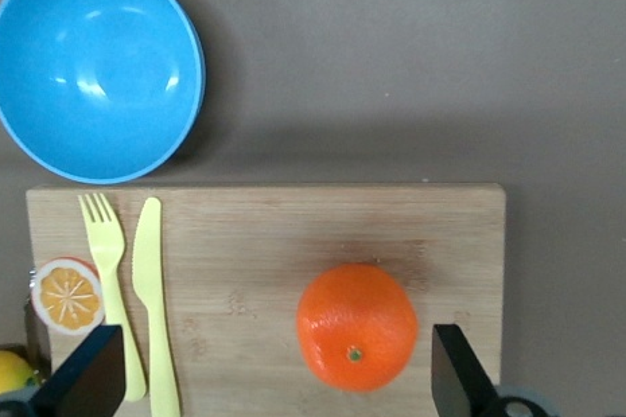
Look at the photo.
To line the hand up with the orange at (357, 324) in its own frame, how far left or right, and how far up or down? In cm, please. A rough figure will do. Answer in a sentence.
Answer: In the gripper's own frame, pointing the fingers straight at the orange at (357, 324) calls for a shift of 4 cm to the right and 6 cm down.
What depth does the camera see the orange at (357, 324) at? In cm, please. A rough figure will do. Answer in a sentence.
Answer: In this image, the depth of the orange at (357, 324) is roughly 30 cm.
